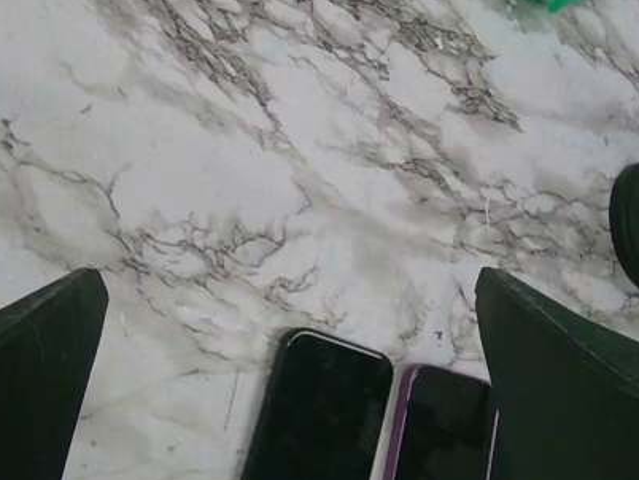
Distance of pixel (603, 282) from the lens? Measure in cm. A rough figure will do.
About 48cm.

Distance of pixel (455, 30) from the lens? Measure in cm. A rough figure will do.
About 43cm.

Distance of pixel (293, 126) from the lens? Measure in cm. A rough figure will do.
About 35cm.

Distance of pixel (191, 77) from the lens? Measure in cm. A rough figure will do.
About 32cm.

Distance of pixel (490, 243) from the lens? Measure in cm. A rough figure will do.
About 42cm.

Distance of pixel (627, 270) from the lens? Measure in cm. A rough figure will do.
About 50cm.

